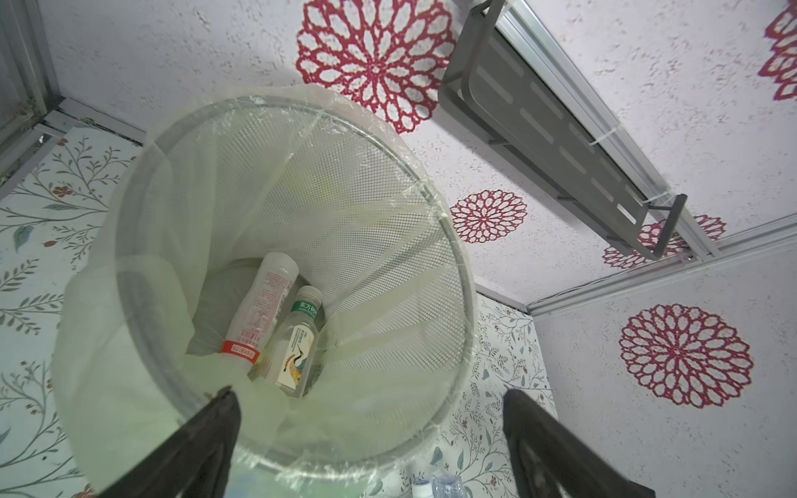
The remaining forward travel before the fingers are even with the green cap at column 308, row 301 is 0.289 m.
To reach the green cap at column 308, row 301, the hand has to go left.
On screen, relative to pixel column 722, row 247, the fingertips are lower.
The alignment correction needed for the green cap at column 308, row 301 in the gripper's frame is 0.110 m to the left and 0.178 m down.
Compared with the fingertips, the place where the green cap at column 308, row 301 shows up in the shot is higher.
